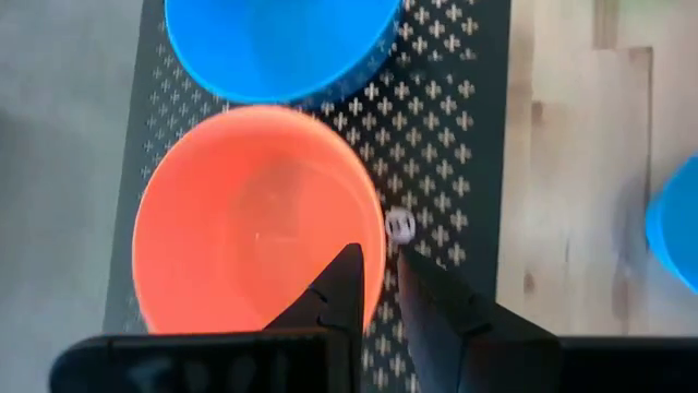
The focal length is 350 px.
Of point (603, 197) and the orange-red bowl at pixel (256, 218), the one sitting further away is point (603, 197).
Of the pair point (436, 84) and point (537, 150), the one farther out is point (537, 150).
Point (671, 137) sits 10.8 in from the camera.
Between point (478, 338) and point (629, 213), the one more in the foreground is point (478, 338).
